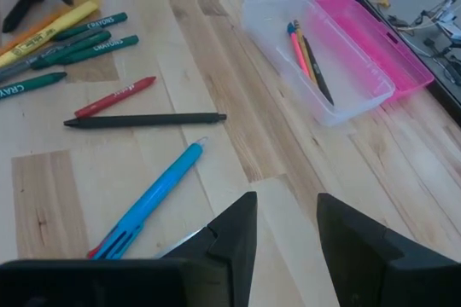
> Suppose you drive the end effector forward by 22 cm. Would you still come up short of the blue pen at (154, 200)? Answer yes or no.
no
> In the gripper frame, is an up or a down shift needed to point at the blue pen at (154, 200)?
down
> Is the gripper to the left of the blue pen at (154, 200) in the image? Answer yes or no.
no
